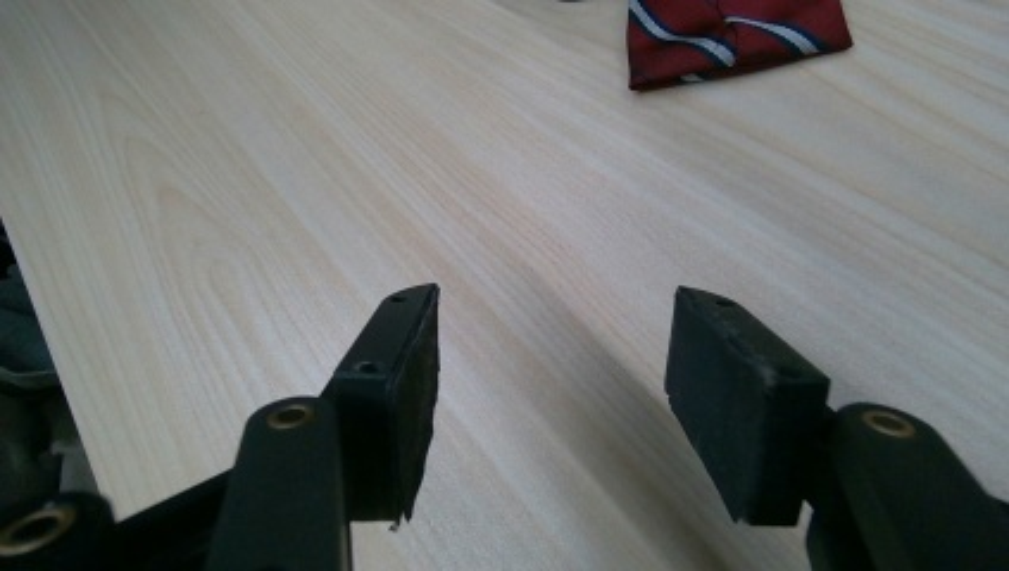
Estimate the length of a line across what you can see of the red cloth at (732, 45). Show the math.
Actual span ≈ 6.3 cm
Edges: (629, 45), (850, 45)
Apparent span = 850 - 629 = 221 px
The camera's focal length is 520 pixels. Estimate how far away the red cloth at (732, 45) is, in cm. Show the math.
Depth = focal length * actual span / apparent span = 520 * 6.3 / 221 = 14.8 cm
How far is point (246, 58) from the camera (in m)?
0.225
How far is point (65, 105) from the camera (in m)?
0.251
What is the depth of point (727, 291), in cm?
13.6
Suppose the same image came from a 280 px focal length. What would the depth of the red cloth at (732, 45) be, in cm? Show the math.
Depth = focal length * actual span / apparent span = 280 * 6.3 / 221 = 8.0 cm
